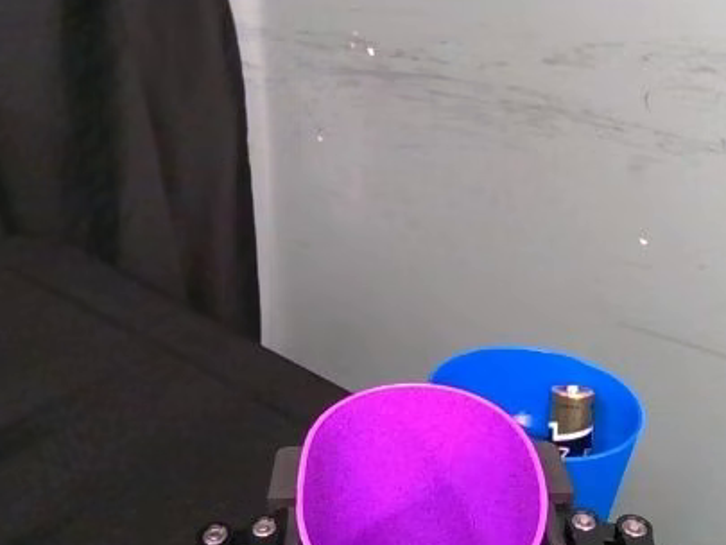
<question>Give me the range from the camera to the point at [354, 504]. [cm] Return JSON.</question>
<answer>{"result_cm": 17.1}</answer>
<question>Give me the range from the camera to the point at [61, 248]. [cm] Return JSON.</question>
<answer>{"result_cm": 76.1}</answer>
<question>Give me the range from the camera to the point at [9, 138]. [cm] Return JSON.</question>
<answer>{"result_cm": 76.0}</answer>
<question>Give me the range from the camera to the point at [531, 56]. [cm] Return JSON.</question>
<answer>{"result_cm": 64.8}</answer>
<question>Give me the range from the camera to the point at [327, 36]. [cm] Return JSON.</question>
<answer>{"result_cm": 80.4}</answer>
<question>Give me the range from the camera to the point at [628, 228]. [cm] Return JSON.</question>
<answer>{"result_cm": 64.8}</answer>
